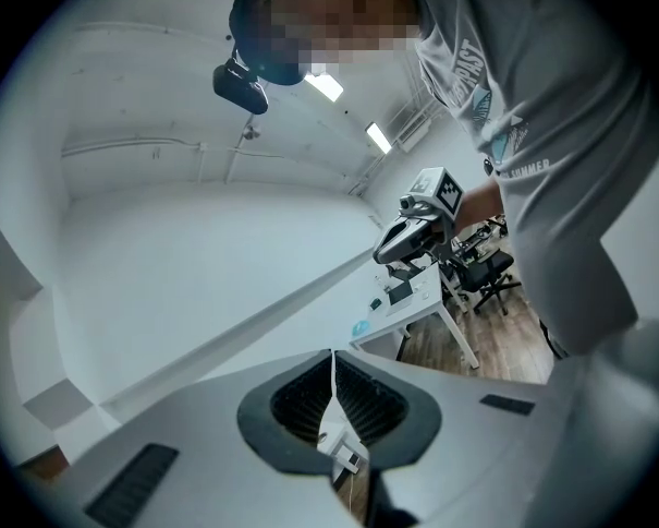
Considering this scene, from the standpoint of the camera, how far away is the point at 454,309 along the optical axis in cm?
179.2

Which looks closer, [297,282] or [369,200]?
[297,282]

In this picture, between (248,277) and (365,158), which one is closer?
(248,277)

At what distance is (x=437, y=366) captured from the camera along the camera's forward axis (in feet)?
4.074

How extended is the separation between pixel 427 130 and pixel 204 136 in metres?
4.332

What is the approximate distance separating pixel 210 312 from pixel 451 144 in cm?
492.8

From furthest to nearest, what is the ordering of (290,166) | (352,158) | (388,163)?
1. (388,163)
2. (352,158)
3. (290,166)

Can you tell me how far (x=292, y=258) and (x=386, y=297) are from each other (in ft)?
4.066

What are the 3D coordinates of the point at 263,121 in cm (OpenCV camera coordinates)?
(-76.4, -162.5, 147.3)

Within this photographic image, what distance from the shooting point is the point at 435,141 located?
2900mm

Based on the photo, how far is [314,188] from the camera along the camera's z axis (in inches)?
115.80

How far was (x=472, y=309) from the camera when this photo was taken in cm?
151.6

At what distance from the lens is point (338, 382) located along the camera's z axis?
9.3cm

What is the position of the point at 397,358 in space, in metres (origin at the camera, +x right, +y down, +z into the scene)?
(0.810, 1.138, 1.732)

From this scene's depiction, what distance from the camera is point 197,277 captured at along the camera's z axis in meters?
0.924

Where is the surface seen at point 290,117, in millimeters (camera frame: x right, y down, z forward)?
(-495, -1822, 1632)

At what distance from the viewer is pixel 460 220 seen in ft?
0.814

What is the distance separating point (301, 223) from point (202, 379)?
1798 millimetres

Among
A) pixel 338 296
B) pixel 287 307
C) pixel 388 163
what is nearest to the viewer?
pixel 287 307

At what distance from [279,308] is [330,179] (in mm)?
2701

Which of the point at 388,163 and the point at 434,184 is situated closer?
the point at 434,184

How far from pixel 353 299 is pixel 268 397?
1.928m

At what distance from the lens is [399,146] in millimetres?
3317
